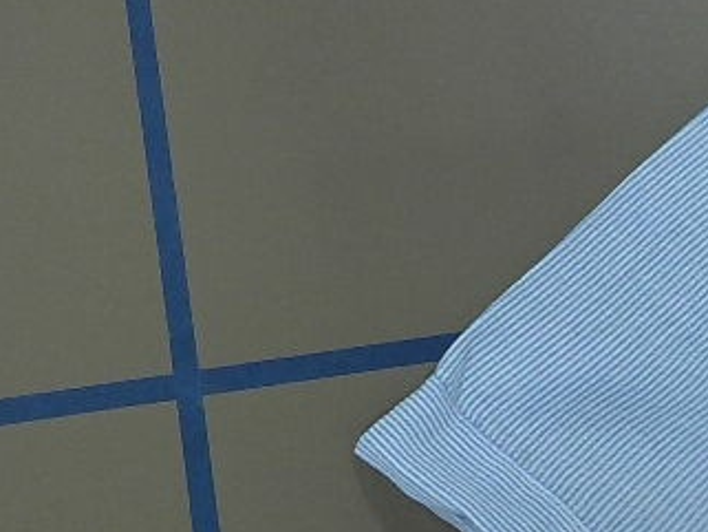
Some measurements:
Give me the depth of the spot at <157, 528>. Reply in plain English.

The spot at <157, 528> has a depth from the camera of 381 mm.

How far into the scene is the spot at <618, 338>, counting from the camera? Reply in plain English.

Relative to the camera, the spot at <618, 338> sits at a depth of 407 mm.

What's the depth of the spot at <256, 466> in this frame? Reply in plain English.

By my estimate, the spot at <256, 466> is 389 mm from the camera.

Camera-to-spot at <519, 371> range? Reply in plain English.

The spot at <519, 371> has a depth from the camera of 402 mm.

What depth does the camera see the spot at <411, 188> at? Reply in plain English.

The spot at <411, 188> lies at roughly 415 mm from the camera.

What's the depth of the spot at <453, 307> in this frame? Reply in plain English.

From where the picture was taken, the spot at <453, 307> is about 408 mm away.

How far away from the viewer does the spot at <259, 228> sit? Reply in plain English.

In this image, the depth of the spot at <259, 228> is roughly 405 mm.

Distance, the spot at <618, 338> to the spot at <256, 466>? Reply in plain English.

Going straight from the spot at <618, 338> to the spot at <256, 466> covers 147 mm.

